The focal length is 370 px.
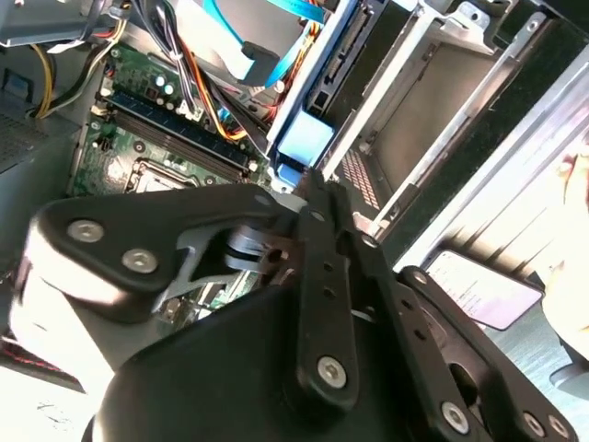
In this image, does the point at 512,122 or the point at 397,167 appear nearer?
the point at 512,122

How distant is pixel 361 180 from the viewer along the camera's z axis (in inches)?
11.23

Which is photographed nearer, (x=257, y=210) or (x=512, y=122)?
(x=257, y=210)

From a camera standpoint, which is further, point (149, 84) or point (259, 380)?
point (149, 84)

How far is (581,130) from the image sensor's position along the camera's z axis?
354 mm

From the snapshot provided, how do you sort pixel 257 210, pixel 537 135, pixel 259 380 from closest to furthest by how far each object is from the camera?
pixel 259 380 → pixel 257 210 → pixel 537 135

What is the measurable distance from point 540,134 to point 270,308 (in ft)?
1.266

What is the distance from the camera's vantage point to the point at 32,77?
33.4 cm

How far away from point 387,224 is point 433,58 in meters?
0.179

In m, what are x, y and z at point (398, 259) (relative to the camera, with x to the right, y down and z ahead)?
(0.063, 0.024, 0.220)

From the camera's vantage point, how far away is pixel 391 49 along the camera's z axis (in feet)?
0.600

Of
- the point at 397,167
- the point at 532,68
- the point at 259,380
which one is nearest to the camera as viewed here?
the point at 259,380

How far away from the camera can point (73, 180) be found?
1.250 feet

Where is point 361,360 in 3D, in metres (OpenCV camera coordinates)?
(0.015, 0.031, 0.078)

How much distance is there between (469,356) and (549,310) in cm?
49.1

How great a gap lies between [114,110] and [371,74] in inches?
9.85

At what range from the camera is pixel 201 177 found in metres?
0.370

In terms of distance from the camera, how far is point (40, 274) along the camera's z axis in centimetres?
7.0

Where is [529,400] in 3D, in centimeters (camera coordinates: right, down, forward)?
(5.5, 4.2, 8.4)

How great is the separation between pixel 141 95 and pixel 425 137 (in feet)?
0.812

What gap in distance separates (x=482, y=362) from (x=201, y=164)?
30.9cm

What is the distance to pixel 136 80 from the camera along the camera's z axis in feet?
1.060

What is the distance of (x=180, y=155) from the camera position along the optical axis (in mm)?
351
